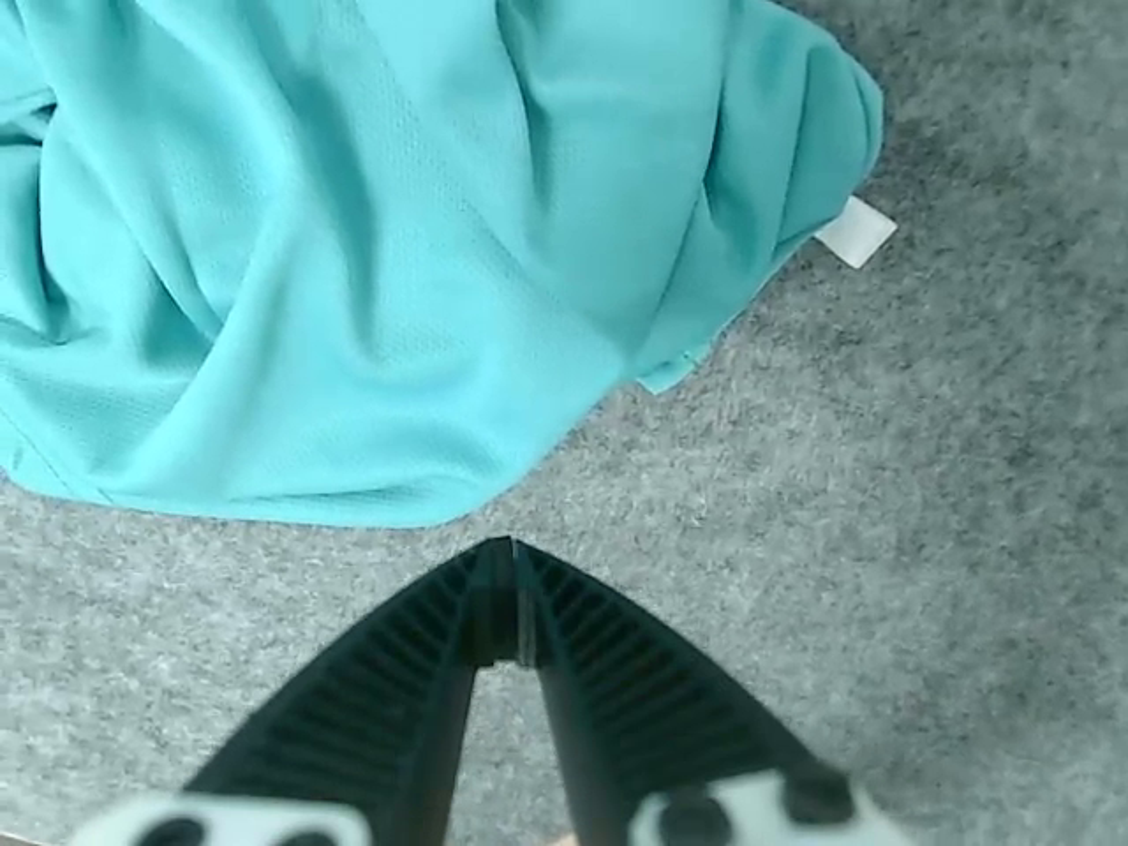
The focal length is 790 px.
**Question:** Need depth of the teal shirt from the camera. Answer in a sentence.
**Answer:** Along the camera's viewing axis, the teal shirt is 0.159 m out.

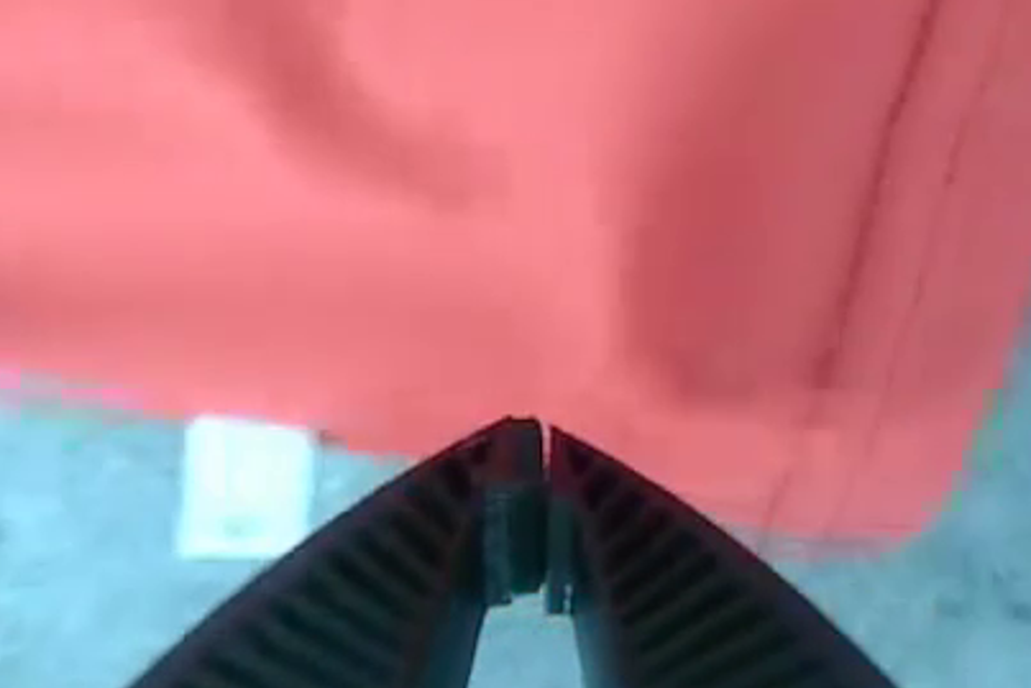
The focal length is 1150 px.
**Question:** Need depth of the small white label from the camera. Answer in a sentence.
**Answer:** Along the camera's viewing axis, the small white label is 0.166 m out.

